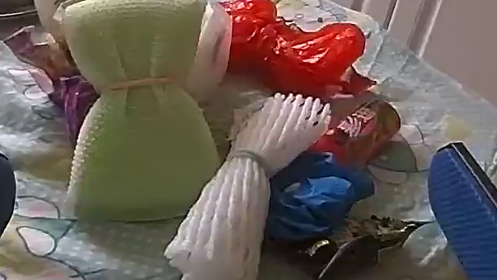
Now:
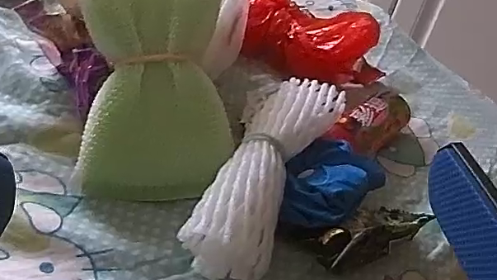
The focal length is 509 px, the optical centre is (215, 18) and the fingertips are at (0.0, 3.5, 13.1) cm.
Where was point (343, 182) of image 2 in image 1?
[327, 194]
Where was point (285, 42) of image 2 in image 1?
[272, 58]
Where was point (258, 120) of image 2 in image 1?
[242, 137]
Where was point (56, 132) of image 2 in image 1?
[50, 158]
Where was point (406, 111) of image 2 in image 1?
[396, 119]
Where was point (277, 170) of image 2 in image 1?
[260, 186]
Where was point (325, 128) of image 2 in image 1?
[310, 141]
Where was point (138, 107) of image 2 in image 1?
[124, 131]
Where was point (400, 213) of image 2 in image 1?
[391, 221]
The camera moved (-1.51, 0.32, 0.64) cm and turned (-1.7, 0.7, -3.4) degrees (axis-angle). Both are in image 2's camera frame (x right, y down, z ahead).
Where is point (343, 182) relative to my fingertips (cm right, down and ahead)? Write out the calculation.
In image 1: (327, 194)
Lens distortion: noticeable, but triangulation still works here
Corrected for the turn = (327, 194) rotated by (1.7, -0.7, 3.4) degrees = (309, 183)
Parallax in x = 309 - 343 = -34 px
Pixels from centre = 309 - 215 = 94 px
Depth = (focal length × move right - pixels from centre × move ahead) / parallax = (509 × (-1.51) - 94 × 0.64) / (-34) = (-768.59 - 60.16) / (-34) = -828.75 / (-34) = 24.4 cm
Right of the camera ≈ 6.5 cm
Down from the camera ≈ 8.3 cm
From the fingertips = (right, down, depth) - fingertips = (6.5, 8.3, 24.4) - (0.0, 3.5, 13.1) = (6.5, 4.8, 11.3) cm
Would the fingertips close on that exact spot? no
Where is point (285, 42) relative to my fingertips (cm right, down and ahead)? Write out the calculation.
In image 1: (272, 58)
Lens distortion: small
Corrected for the turn = (272, 58) rotated by (1.7, -0.7, 3.4) degrees = (264, 46)
Parallax in x = 264 - 285 = -21 px
Pixels from centre = 264 - 215 = 49 px
Depth = (focal length × move right - pixels from centre × move ahead) / parallax = (509 × (-1.51) - 49 × 0.64) / (-21) = (-768.59 - 31.36) / (-21) = -799.95 / (-21) = 38.1 cm
Right of the camera = (x - centre x) × depth / focal length = (285 - 215) × 38.1 / 509 = 5.2 cm
Down from the camera = (y - centre y) × depth / focal length = (42 - 18) × 38.1 / 509 = 1.8 cm
From the fingertips = (right, down, depth) - fingertips = (5.2, 1.8, 38.1) - (0.0, 3.5, 13.1) = (5.2, -1.7, 25.0) cm
Would the fingertips close on that exact spot? no
